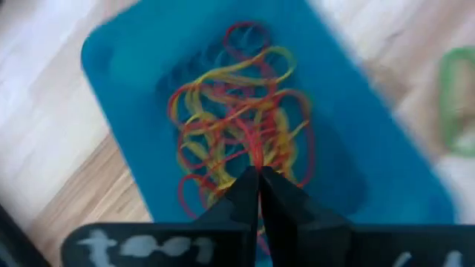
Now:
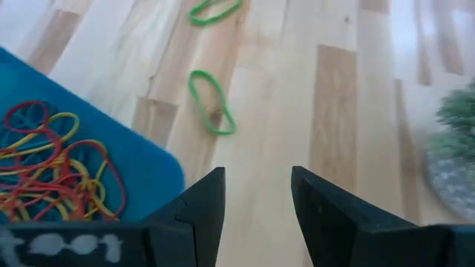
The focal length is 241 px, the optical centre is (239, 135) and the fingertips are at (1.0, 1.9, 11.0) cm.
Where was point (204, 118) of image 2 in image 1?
[444, 119]
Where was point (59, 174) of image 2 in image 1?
[262, 120]
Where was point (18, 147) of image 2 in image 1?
[231, 73]
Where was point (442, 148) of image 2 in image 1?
out of view
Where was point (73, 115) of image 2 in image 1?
[289, 55]
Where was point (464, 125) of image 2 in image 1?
out of view
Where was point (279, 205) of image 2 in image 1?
out of view
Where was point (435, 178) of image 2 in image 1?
out of view
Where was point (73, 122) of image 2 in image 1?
[288, 62]
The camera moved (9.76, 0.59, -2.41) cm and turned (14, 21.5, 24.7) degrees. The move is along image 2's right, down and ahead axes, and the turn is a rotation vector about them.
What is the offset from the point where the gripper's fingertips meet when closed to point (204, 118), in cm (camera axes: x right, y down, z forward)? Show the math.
In image 1: (444, 119)
Lens distortion: small
Without the rotation = (444, 119) rotated by (-14, -21.5, -24.7) degrees = (313, 124)
Parallax in x = 313 - 204 = 109 px
Pixels from centre = 313 - 239 = 74 px
Depth = (focal length * move right - pixels from centre * move ahead) / parallax = (241 * 9.76 - 74 * (-2.41)) / 109 = (2352.16 - (-178.34)) / 109 = 2530.5 / 109 = 23.2 cm
Right of the camera = (x - centre x) * depth / focal length = (204 - 239) * 23.2 / 241 = -3.4 cm
Down from the camera = (y - centre y) * depth / focal length = (118 - 135) * 23.2 / 241 = -1.6 cm
From the fingertips = (right, down, depth) - fingertips = (-3.4, -1.6, 23.2) - (1.0, 1.9, 11.0) = (-4.4, -3.5, 12.2) cm
Is that point where the fingertips would close? no
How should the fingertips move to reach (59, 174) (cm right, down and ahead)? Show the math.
In image 1: (262, 120)
Lens distortion: small
Without the rotation = (262, 120) rotated by (-14, -21.5, -24.7) degrees = (176, 190)
Parallax in x = 176 - 59 = 117 px
Pixels from centre = 176 - 239 = -63 px
Depth = (focal length * move right - pixels from centre * move ahead) / parallax = (241 * 9.76 - (-63) * (-2.41)) / 117 = (2352.16 - 151.83) / 117 = 2200.33 / 117 = 18.8 cm
Right of the camera ≈ -14.2 cm
Down from the camera ≈ 3.1 cm
From the fingertips = (right, down, depth) - fingertips = (-14.2, 3.1, 18.8) - (1.0, 1.9, 11.0) = (-15.2, 1.2, 7.8) cm
Is that point where the fingertips would close? no
